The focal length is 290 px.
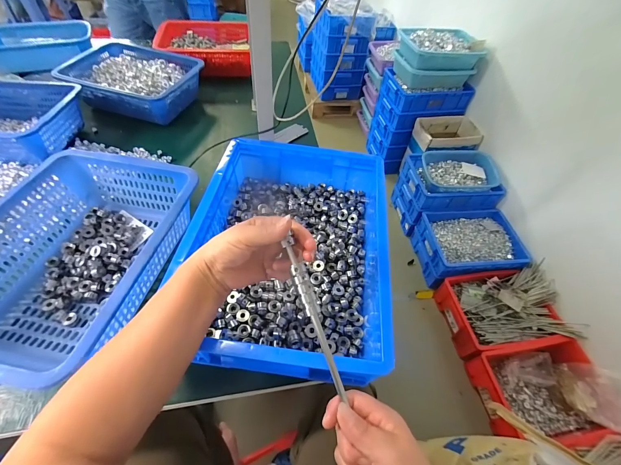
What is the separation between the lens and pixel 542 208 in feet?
4.705

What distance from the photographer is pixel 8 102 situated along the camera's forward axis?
0.761 m

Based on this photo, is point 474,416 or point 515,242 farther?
point 515,242

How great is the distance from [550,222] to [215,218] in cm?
161.0

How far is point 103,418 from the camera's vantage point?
0.252 m

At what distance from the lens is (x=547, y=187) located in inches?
54.57

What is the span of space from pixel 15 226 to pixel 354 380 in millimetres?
580

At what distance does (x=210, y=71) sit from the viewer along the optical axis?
912 millimetres

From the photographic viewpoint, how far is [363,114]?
2188mm

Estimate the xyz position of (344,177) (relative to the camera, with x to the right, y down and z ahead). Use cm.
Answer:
(7.1, -11.6, 61.7)

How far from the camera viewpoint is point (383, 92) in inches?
69.87

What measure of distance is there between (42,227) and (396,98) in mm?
1632

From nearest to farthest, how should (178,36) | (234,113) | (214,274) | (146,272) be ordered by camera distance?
(214,274) → (146,272) → (234,113) → (178,36)

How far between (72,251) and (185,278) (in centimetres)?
33.5

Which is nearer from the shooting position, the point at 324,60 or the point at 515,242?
the point at 515,242

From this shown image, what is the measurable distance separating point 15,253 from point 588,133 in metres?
1.756

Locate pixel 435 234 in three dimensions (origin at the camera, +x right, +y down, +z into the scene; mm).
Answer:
(598, 9, 1392)

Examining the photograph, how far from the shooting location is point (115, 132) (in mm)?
763

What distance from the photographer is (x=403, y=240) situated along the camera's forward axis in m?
1.582

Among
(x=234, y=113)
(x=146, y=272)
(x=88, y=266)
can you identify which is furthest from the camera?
(x=234, y=113)

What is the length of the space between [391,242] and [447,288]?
0.410m

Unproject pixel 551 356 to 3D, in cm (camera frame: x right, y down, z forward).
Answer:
(96.6, 49.9, 116.8)

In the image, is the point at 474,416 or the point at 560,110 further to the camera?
the point at 560,110
